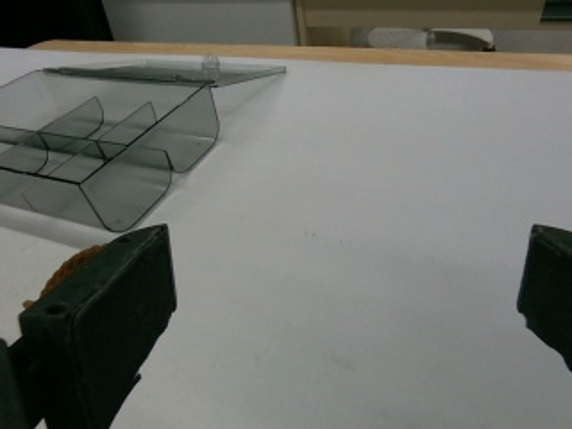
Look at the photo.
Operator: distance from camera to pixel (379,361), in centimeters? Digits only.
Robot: 15.5
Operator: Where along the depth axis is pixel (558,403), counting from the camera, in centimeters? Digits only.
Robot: 13.3
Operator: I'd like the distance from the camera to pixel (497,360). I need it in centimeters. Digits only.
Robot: 14.8
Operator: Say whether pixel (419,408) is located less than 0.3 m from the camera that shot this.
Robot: yep
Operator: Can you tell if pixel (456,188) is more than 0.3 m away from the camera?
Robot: nope
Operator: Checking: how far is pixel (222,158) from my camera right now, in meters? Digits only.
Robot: 0.287
